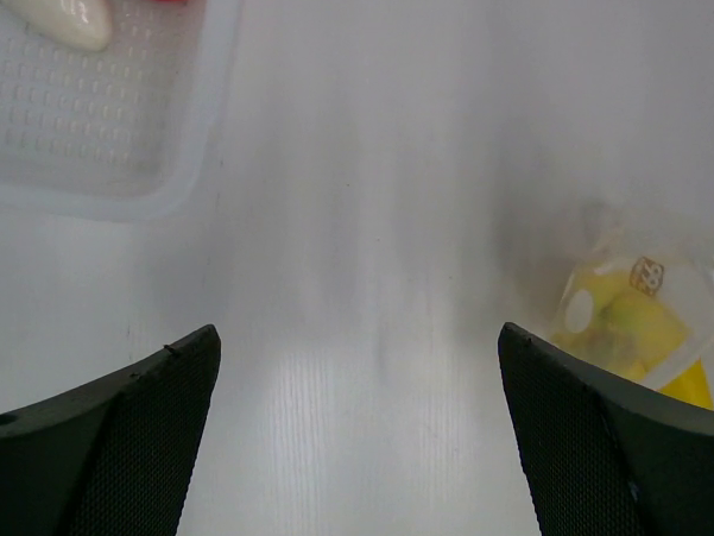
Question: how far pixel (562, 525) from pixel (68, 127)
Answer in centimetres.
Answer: The distance is about 37.6 centimetres.

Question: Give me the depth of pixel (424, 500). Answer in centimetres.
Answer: That's 38.1 centimetres.

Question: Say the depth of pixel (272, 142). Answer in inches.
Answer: Estimated at 14.4 inches.

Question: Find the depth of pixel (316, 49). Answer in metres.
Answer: The camera is 0.374 metres from pixel (316, 49).

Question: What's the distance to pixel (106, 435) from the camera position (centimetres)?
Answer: Maybe 8.5 centimetres.

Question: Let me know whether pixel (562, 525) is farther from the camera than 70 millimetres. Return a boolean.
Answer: true

